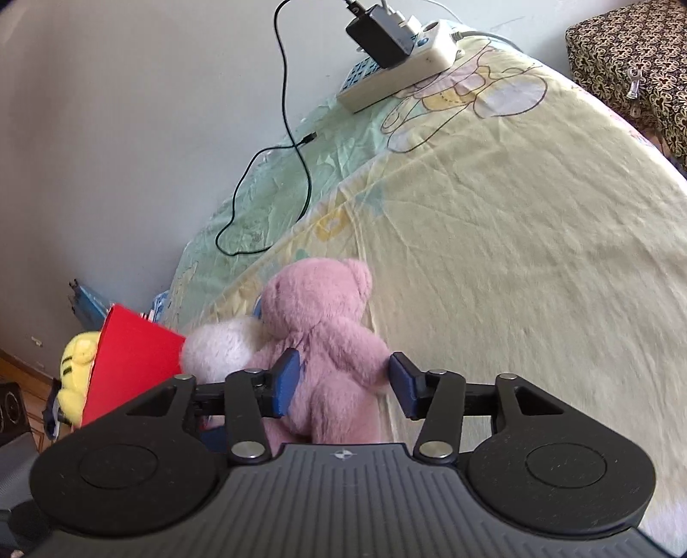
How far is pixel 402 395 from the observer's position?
108 mm

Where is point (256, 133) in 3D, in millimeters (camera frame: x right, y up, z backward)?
(-168, 272, -545)

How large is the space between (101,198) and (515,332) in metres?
0.853

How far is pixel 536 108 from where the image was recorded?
0.563 ft

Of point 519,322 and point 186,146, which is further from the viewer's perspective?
point 186,146

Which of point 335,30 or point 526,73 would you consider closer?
point 526,73

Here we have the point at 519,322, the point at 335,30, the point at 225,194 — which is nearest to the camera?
the point at 519,322

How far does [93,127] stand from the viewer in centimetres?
46.3

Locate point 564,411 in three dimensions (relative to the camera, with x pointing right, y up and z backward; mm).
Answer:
(54, -33, -60)

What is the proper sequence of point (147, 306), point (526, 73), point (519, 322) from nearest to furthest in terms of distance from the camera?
point (519, 322) < point (526, 73) < point (147, 306)

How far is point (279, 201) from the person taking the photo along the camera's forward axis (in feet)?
1.342

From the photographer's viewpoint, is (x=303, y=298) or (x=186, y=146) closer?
(x=303, y=298)

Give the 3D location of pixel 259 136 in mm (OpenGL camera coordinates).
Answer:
(-162, 268, -553)

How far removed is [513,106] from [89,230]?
955 mm

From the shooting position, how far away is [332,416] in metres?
0.135

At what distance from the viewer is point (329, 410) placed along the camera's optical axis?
136 millimetres

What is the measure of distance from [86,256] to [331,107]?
83.6 cm

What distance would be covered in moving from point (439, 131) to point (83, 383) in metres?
0.383

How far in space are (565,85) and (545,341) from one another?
0.618 feet

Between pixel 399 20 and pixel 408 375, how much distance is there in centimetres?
37.5

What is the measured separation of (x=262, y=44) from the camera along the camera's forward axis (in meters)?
0.414

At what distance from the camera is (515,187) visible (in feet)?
0.533

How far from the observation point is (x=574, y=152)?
0.139 m
